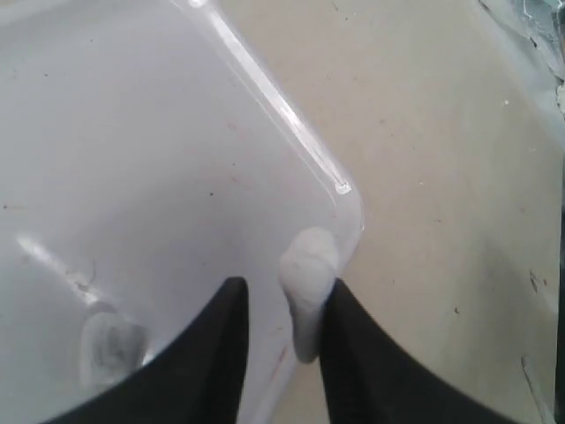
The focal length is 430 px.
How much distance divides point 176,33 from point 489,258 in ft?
1.063

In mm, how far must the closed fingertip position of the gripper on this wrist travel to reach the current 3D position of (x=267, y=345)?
96

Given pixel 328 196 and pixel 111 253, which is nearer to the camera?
pixel 111 253

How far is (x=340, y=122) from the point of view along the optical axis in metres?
0.311

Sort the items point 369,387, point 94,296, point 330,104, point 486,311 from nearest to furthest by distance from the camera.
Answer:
1. point 369,387
2. point 94,296
3. point 330,104
4. point 486,311

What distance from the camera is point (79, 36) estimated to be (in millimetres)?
195

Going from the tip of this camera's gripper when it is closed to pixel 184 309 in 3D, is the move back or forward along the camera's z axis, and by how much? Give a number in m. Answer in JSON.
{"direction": "forward", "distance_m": 0.065}

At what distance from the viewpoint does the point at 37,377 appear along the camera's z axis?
0.144m

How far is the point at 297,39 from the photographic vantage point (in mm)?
311

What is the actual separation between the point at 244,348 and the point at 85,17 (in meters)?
0.169

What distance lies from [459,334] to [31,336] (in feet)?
0.917

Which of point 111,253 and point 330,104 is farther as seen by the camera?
point 330,104

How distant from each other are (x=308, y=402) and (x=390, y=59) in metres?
0.302

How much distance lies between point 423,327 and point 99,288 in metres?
0.215

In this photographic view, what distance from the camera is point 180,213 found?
0.652ft

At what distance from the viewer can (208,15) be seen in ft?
0.822

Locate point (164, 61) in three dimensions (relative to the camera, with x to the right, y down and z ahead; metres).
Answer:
(-0.059, -0.066, 0.222)

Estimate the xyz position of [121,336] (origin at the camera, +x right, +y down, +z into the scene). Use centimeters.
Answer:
(-6.0, 5.4, 16.4)

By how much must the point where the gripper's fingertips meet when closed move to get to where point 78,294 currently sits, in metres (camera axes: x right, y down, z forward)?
(-0.076, 0.005, 0.040)

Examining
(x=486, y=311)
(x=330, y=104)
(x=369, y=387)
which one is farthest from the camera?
(x=486, y=311)

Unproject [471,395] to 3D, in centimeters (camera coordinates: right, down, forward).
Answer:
(13.1, 14.0, 30.3)

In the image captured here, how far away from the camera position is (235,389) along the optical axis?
99 mm

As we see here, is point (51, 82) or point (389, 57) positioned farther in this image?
point (389, 57)

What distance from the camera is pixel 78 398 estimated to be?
149 mm

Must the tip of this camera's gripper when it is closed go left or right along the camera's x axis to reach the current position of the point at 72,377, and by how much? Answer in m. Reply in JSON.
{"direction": "left", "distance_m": 0.073}

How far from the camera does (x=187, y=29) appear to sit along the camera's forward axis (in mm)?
240

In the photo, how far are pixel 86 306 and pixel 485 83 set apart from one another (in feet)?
1.766
